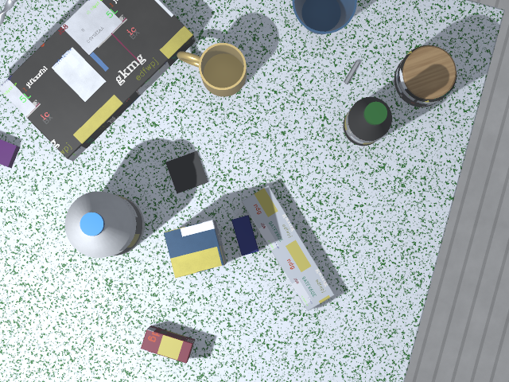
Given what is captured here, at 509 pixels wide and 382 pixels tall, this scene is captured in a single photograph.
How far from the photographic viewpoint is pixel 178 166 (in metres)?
2.185

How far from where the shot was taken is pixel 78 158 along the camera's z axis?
2191 millimetres

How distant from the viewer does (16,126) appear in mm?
2192

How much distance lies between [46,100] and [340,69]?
43.5 cm

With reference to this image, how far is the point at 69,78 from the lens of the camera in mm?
2116

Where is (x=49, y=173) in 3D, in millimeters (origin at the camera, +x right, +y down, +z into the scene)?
(-302, -26, 2190)

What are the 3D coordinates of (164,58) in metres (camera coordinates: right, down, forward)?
(-0.129, -0.189, 2.117)

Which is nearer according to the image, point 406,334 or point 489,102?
point 406,334

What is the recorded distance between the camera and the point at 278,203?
2.148 metres

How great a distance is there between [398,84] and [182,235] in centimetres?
40.6

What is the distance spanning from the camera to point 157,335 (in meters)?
2.096

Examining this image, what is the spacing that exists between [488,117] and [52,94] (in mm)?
1274

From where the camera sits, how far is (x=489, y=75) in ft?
10.249

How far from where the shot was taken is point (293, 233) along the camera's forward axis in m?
2.147

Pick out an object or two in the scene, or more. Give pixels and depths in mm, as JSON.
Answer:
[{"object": "tile", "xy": [187, 172], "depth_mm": 2185}, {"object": "box", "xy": [288, 247], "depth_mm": 2146}]

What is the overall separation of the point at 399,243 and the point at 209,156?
1.011ft

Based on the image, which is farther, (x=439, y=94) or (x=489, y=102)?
(x=489, y=102)

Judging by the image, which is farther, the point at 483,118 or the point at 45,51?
the point at 483,118
